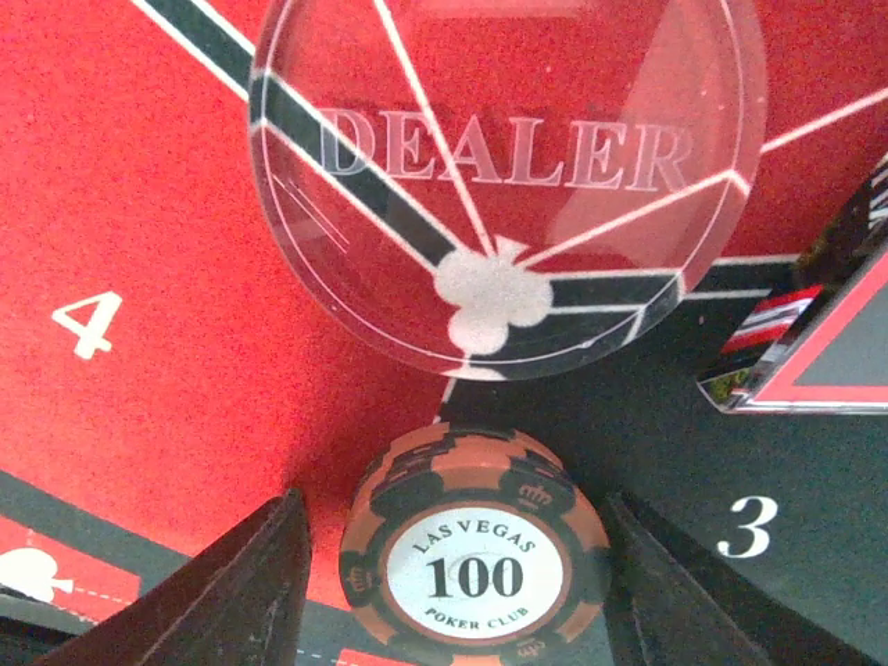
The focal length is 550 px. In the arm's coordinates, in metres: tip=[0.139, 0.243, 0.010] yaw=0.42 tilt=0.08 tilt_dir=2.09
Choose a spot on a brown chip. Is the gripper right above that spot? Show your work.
Brown chip: at (476, 555)
Spot straight below the gripper: (454, 523)
Error right in the picture ≈ 0.002 m
Error up in the picture ≈ 0.008 m, ignoring height (the point only appears below the landing spot because of the viewpoint)
Picture right, in the arm's axes = (cos(yaw), sin(yaw)) = (cos(0.42), sin(0.42)) = (0.913, 0.408)
Picture up, in the arm's axes = (-sin(yaw), cos(yaw)) = (-0.408, 0.913)
Move = error right × picture right + error up × picture up = 0.002 × (0.913, 0.408) + 0.008 × (-0.408, 0.913) = (-0.001, 0.008) m
Target = tip + move = (0.139, 0.243) + (-0.001, 0.008) = (0.138, 0.251) m
Length of the move = √((-0.001)² + 0.008²) = 0.008 m
Lined up (within 0.02 m)? 0.008 < 0.02, so yes
